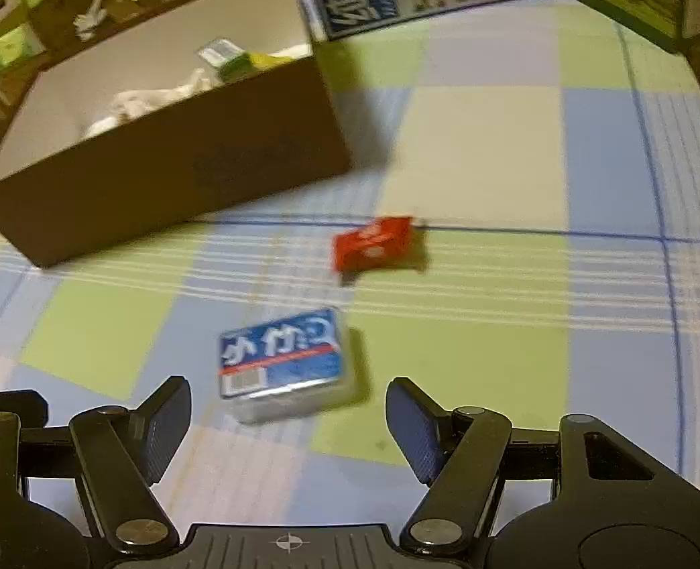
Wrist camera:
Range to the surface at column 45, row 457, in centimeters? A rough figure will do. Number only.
8
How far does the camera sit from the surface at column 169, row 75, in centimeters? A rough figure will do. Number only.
55
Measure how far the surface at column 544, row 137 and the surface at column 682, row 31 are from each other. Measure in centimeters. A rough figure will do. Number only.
23
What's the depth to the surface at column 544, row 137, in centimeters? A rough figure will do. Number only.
39
